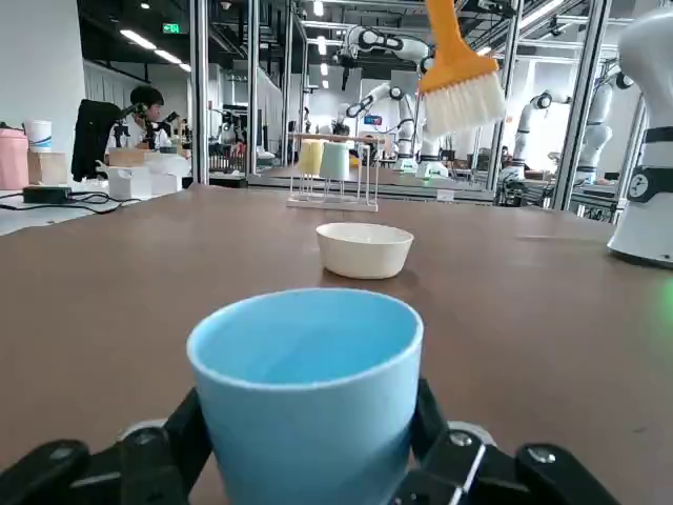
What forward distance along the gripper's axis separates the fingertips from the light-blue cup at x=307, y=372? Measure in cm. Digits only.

0.6

